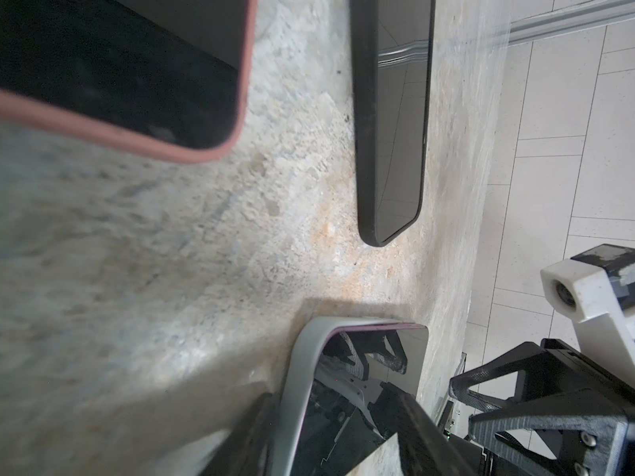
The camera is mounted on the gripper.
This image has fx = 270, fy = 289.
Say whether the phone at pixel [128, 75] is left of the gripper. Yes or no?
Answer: yes
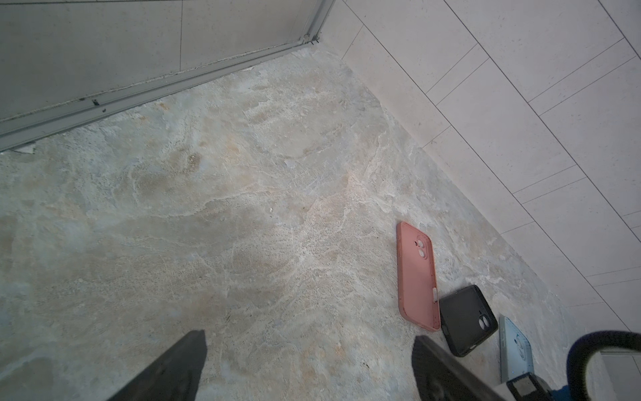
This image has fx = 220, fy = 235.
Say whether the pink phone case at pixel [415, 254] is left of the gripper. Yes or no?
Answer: no
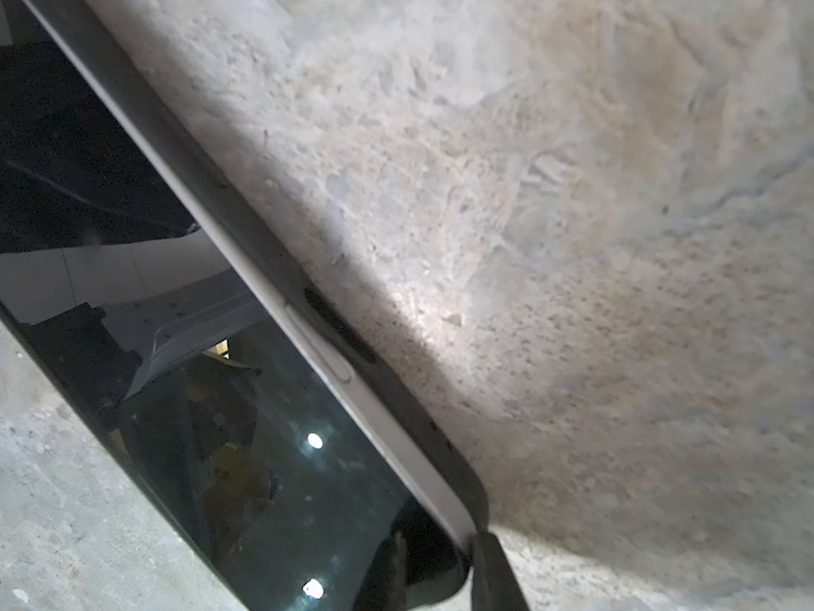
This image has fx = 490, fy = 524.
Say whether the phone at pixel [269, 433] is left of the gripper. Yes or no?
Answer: yes
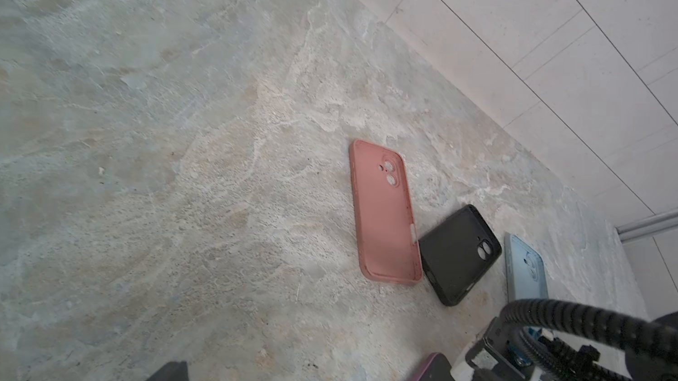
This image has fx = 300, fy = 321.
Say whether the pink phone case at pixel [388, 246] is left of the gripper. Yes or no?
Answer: no
